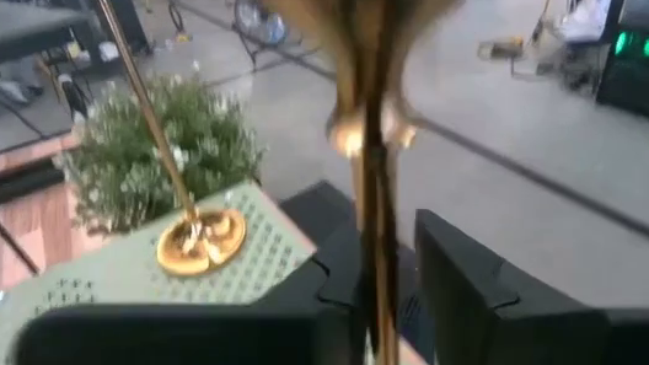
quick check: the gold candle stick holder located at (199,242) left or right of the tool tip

left

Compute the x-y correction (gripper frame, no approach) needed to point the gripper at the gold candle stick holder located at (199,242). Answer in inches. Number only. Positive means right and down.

-5.0, 4.2

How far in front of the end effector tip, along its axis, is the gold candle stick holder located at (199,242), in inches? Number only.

6.2

